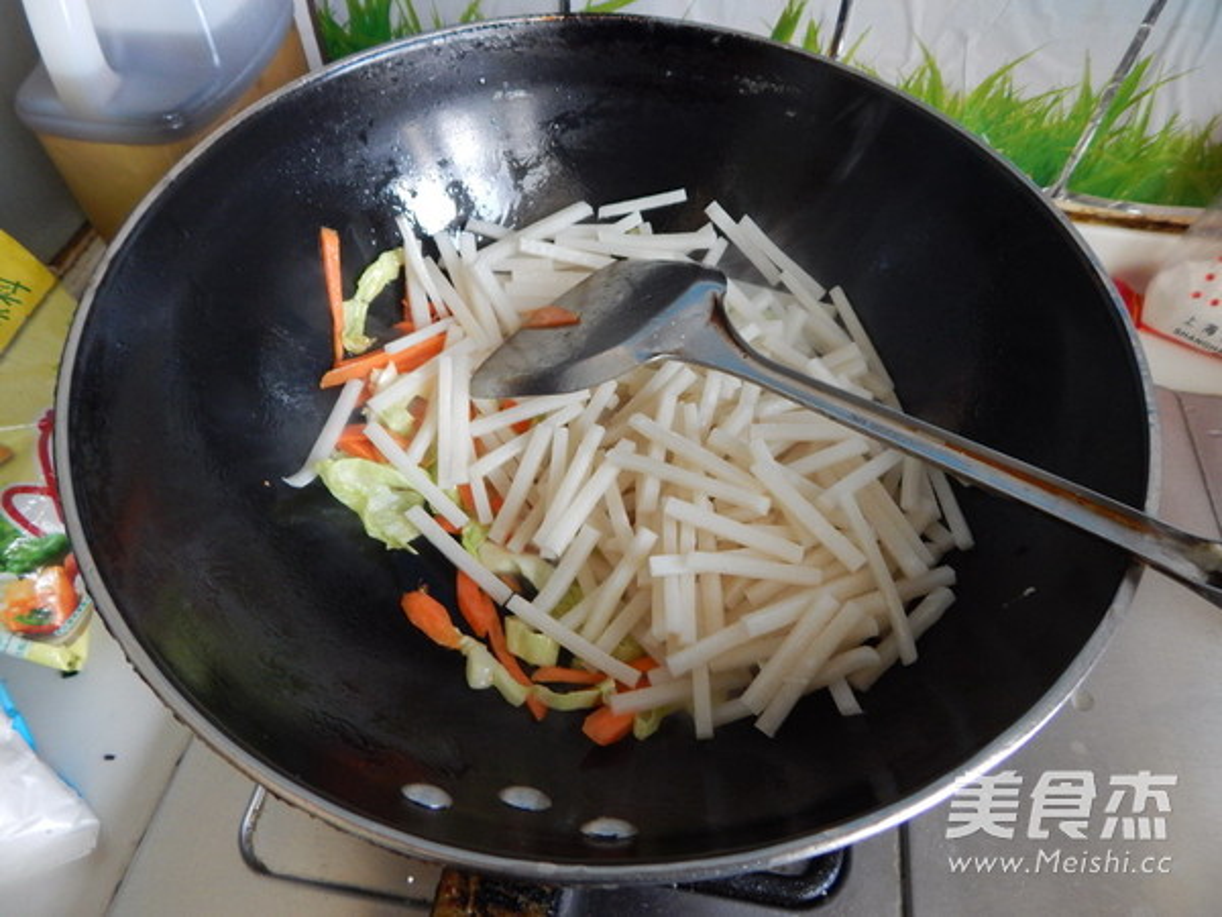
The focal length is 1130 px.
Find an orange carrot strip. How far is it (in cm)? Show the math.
Pixel: (495, 634)
Edges: (459, 571), (542, 718)
Size in pixels = sqrt((542 - 459)^2 + (718 - 571)^2) = 169 px
Actual size: about 5.8 cm
Distance = focal length * actual size / size in pixels = 1130 * 5.8 / 169 = 38.8 cm
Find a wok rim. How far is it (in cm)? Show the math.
Pixel: (510, 862)
Edges: (62, 463), (1104, 634)
Size in pixels = sqrt((1104 - 62)^2 + (634 - 463)^2) = 1056 px
Actual size: about 27.0 cm
Distance = focal length * actual size / size in pixels = 1130 * 27.0 / 1056 = 28.9 cm
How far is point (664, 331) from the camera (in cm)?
39.6
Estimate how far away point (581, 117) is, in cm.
44.3
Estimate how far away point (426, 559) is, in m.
0.406
